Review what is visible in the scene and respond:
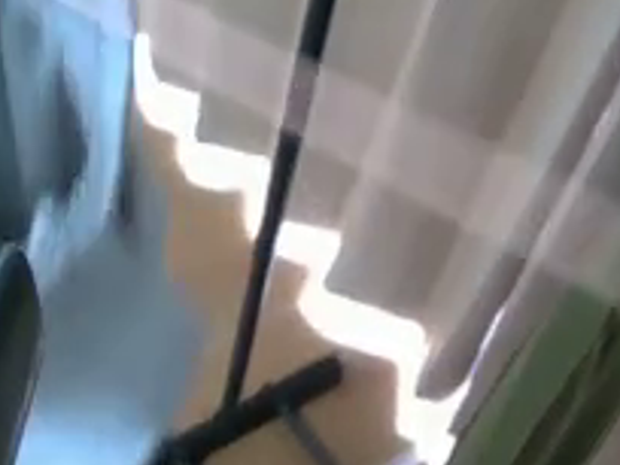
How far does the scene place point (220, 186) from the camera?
143.9 cm

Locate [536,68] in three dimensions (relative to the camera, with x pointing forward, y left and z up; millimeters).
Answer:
(916, -205, 146)

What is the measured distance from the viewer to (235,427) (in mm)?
1224

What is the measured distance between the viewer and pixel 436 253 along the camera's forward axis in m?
1.157

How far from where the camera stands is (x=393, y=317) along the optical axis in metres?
1.272

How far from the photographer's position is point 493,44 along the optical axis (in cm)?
93.4

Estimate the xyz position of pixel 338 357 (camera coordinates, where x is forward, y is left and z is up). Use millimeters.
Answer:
(1308, -39, -166)

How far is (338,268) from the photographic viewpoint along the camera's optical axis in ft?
4.211

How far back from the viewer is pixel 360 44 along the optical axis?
1.057 meters

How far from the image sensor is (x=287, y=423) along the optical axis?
4.064ft

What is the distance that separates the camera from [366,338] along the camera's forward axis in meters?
1.306
